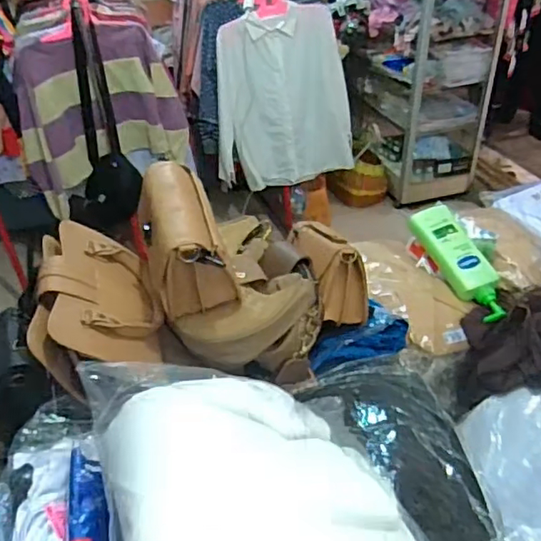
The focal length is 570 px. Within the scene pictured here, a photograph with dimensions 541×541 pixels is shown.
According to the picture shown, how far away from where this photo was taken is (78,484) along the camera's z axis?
533 mm

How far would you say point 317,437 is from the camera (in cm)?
55.4

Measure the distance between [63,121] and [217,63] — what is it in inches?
24.13

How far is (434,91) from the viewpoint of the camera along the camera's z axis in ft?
8.82

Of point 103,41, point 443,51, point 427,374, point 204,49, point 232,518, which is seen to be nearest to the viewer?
point 232,518

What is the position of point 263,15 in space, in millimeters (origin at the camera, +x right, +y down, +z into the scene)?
(-28, -950, 2130)

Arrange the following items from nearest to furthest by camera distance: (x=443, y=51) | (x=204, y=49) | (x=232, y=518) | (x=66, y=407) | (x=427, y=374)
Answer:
(x=232, y=518), (x=66, y=407), (x=427, y=374), (x=204, y=49), (x=443, y=51)

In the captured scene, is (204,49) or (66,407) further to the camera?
(204,49)

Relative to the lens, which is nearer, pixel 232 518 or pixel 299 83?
pixel 232 518

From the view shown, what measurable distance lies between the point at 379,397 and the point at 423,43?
2171mm

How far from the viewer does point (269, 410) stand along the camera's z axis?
557 mm

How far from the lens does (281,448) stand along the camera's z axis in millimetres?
524

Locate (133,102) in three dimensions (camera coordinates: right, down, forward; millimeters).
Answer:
(-497, -608, 2070)

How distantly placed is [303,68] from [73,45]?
0.85m

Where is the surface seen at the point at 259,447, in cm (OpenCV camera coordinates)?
(-1.0, 16.1, 52.1)

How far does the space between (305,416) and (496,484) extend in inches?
14.68

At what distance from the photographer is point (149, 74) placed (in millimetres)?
2056

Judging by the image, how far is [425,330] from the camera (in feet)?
2.86

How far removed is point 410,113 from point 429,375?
6.907ft

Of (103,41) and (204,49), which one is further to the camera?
(204,49)

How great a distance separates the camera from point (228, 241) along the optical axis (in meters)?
0.84

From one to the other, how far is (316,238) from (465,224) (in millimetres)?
328

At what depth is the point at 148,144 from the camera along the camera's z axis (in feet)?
7.12
